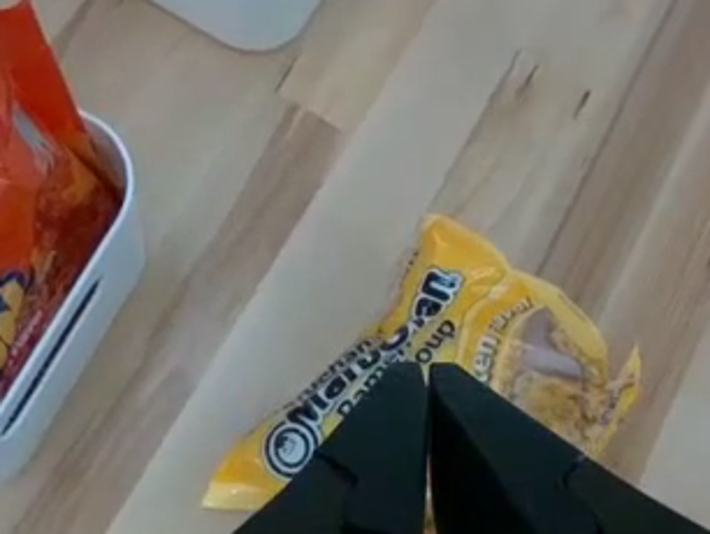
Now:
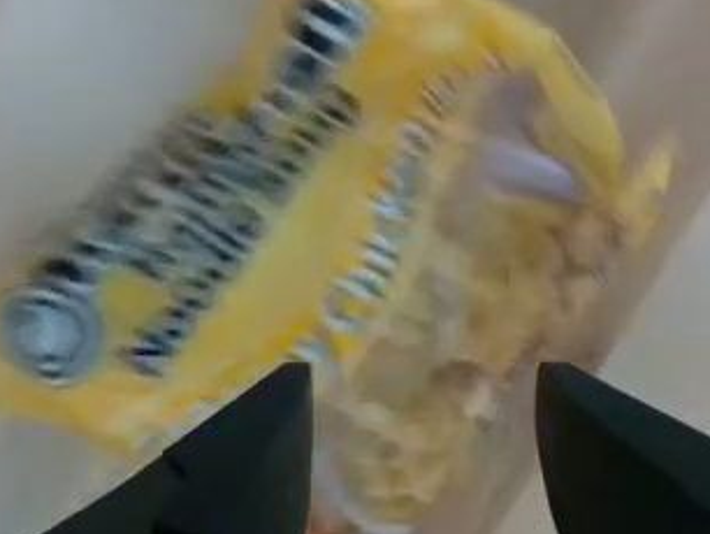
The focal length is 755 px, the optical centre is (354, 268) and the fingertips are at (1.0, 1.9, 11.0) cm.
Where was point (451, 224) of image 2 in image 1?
[512, 391]
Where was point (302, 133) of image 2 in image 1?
[428, 343]
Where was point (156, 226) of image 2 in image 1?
[352, 388]
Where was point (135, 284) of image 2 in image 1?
[336, 420]
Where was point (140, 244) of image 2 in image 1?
[342, 398]
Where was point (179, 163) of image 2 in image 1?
[366, 356]
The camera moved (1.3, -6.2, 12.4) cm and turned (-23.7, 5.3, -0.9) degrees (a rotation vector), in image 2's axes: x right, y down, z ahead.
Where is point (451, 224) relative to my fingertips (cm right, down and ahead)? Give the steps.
In image 1: (512, 391)
Lens distortion: small
Corrected for the turn = (512, 391) rotated by (23.7, -5.3, 0.9) degrees = (442, 76)
Parallax in y = 76 − 224 = -148 px
Pixels from centre = 76 − 268 = -192 px
Depth = (focal length × move down − pixels from centre × move ahead) ÷ parallax = (755 × (-6.2) − (-192) × 12.4) ÷ (-148) = (-4681 − (-2380.8)) ÷ (-148) = -2300.2 ÷ (-148) = 15.5 cm
Right of the camera = (x − centre x) × depth ÷ focal length = (451 − 354) × 15.5 ÷ 755 = 2.0 cm
Down from the camera = (y − centre y) × depth ÷ focal length = (224 − 268) × 15.5 ÷ 755 = -0.9 cm
Offset = (right, down, depth) − fingertips = (2.0, -0.9, 15.5) − (1.0, 1.9, 11.0) = (1.0, -2.8, 4.5) cm
If I closed now, would that point be between the fingertips? no
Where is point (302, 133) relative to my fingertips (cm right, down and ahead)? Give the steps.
In image 1: (428, 343)
Lens distortion: small
Corrected for the turn = (428, 343) rotated by (23.7, -5.3, 0.9) degrees = (360, 23)
Parallax in y = 23 − 133 = -110 px
Pixels from centre = 23 − 268 = -245 px
Depth = (focal length × move down − pixels from centre × move ahead) ÷ parallax = (755 × (-6.2) − (-245) × 12.4) ÷ (-110) = (-4681 − (-3038)) ÷ (-110) = -1643 ÷ (-110) = 14.9 cm
Right of the camera = (x − centre x) × depth ÷ focal length = (302 − 354) × 14.9 ÷ 755 = -1.0 cm
Down from the camera = (y − centre y) × depth ÷ focal length = (133 − 268) × 14.9 ÷ 755 = -2.7 cm
Offset = (right, down, depth) − fingertips = (-1.0, -2.7, 14.9) − (1.0, 1.9, 11.0) = (-2.0, -4.6, 3.9) cm
If I closed now, would that point be between the fingertips? no
